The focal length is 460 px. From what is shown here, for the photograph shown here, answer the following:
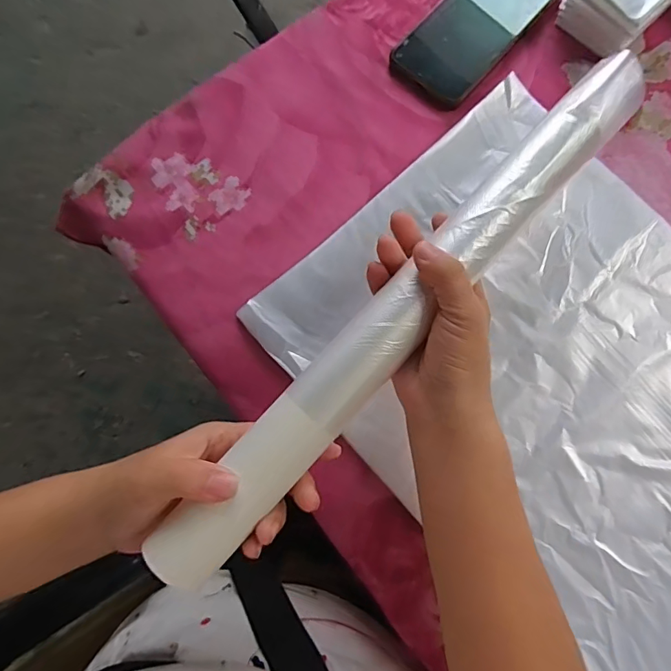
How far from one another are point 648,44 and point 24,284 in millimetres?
1195

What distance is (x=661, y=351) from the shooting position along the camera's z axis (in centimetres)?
32.3

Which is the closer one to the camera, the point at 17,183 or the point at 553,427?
the point at 553,427

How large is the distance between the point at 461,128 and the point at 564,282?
0.15 meters

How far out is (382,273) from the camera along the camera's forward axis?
28.3 cm

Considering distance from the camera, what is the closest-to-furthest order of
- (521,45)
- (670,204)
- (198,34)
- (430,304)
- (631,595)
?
(430,304) < (631,595) < (670,204) < (521,45) < (198,34)

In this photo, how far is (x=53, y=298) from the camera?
40.23 inches

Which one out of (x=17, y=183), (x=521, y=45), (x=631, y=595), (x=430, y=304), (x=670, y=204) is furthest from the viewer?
(x=17, y=183)

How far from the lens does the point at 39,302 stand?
1.03 metres

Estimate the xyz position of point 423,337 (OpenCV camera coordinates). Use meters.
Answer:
(0.053, 0.001, 0.261)

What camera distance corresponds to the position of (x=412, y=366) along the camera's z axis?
27.2cm

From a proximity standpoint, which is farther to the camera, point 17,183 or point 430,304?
point 17,183

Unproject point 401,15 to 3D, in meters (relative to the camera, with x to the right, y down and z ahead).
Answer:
(0.063, -0.287, 0.408)

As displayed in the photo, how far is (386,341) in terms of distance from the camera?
262 millimetres

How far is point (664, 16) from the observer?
376mm

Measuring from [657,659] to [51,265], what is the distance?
1.24m

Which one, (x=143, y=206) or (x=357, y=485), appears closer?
(x=357, y=485)

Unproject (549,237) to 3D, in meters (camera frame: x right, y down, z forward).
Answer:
(0.174, -0.078, 0.348)

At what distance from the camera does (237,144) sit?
0.40m

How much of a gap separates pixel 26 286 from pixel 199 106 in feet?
2.91

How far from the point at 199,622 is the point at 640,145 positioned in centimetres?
52.0

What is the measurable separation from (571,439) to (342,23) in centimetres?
40.3

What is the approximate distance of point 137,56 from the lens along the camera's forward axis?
1.13 meters
